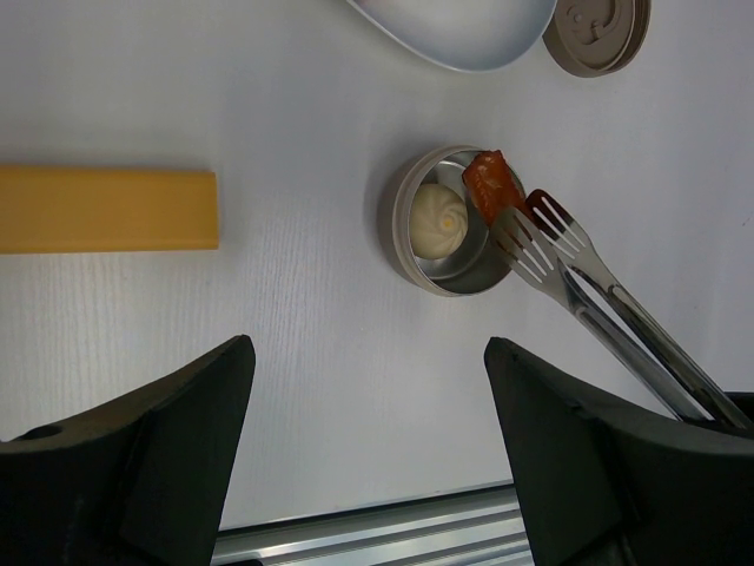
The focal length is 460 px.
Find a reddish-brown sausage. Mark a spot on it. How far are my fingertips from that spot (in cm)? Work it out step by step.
Where the fingertips would meet: pixel (372, 347), depth ≈ 14.9 cm
Reddish-brown sausage: pixel (493, 186), depth ≈ 32.7 cm
Ahead = object depth - fingertip depth = 32.7 - 14.9 = 17.8 cm
Right of the fingertips ≈ 8.3 cm
Down from the fingertips ≈ -9.1 cm
Total distance = √(ahead² + right² + down²) = √(17.8² + 8.3² + (-9.1)²) = 21.6 cm
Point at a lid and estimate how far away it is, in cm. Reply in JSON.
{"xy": [595, 30], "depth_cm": 41.8}
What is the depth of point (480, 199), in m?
0.333
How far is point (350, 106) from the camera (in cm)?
34.9
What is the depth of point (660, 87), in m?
0.468
